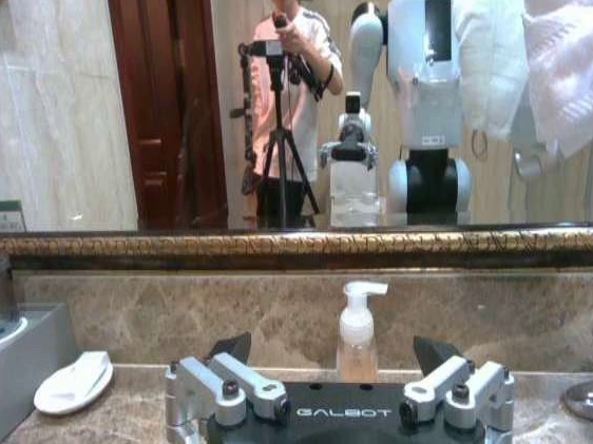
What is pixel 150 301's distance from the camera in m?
0.536

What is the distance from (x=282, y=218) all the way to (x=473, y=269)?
1.143 m

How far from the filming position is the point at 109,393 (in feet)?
1.673

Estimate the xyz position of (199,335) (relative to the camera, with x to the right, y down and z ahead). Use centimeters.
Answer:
(-14.8, 13.2, 53.2)

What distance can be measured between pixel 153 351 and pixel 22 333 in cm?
16.8

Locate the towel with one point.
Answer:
(585, 46)

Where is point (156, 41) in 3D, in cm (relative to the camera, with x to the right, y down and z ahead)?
(-69.0, -66.9, 174.0)

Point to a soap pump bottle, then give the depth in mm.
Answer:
(359, 331), 383 mm

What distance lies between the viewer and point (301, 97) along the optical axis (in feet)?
4.936

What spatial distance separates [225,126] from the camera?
1.791 metres

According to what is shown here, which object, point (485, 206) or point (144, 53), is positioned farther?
point (485, 206)

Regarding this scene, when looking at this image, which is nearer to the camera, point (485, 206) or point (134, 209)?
point (134, 209)

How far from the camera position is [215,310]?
1.712 ft

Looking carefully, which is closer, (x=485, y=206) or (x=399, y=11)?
(x=399, y=11)

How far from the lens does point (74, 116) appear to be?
36.25 inches

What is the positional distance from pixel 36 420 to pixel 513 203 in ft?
7.111

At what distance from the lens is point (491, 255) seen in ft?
1.455

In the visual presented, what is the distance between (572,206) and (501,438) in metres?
2.470

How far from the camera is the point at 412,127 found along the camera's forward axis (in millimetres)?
989
